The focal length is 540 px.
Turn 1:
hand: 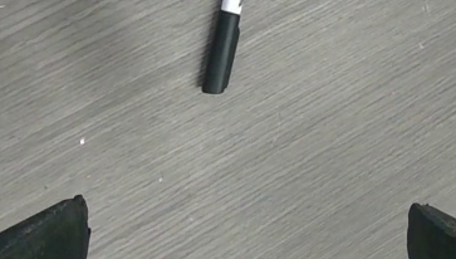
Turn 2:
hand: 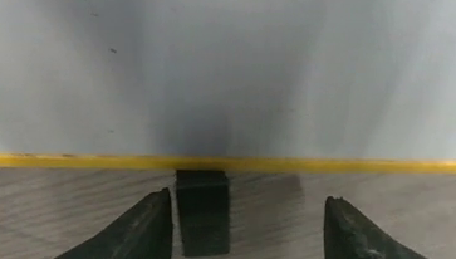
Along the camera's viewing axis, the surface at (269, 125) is 12.3 centimeters out.
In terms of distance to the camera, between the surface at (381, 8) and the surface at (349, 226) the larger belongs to the surface at (349, 226).
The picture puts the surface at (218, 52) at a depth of 10.3 centimeters.
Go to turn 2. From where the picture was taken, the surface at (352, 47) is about 10.1 centimeters away.
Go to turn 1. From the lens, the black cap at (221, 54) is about 27.5 centimeters away.
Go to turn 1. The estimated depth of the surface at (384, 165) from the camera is 33.9 centimeters.
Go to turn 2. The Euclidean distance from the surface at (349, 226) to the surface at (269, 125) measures 2.9 centimeters.
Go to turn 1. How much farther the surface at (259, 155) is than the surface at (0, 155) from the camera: 4.7 centimeters.
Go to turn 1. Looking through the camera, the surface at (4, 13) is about 24.6 centimeters away.
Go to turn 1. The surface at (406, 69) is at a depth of 32.6 centimeters.
